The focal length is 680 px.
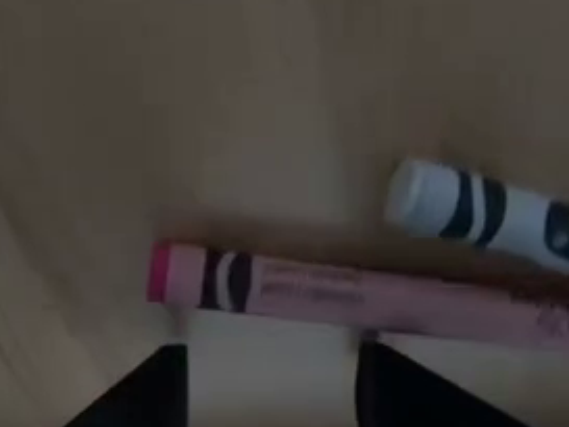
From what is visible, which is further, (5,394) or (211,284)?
(5,394)

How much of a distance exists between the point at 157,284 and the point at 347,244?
0.026 meters

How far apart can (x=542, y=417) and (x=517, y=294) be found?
32 millimetres

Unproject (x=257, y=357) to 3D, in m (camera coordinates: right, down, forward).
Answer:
(-0.004, 0.022, 0.105)

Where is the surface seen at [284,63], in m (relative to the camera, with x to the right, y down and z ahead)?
(0.000, -0.016, 0.074)

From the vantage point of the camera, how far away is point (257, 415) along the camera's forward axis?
11.5 cm

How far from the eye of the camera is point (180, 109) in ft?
0.254

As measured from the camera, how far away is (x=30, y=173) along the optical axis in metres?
0.082

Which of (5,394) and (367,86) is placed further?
(5,394)

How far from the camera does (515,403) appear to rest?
11.4 cm

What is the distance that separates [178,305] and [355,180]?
2.9cm

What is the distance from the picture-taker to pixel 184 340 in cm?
10.2

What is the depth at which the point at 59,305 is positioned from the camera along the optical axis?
97 millimetres

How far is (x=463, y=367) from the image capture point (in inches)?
4.25

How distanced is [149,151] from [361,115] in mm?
25

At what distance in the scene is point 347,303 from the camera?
0.302 ft

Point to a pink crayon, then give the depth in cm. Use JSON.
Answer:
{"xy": [436, 296], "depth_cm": 9.3}
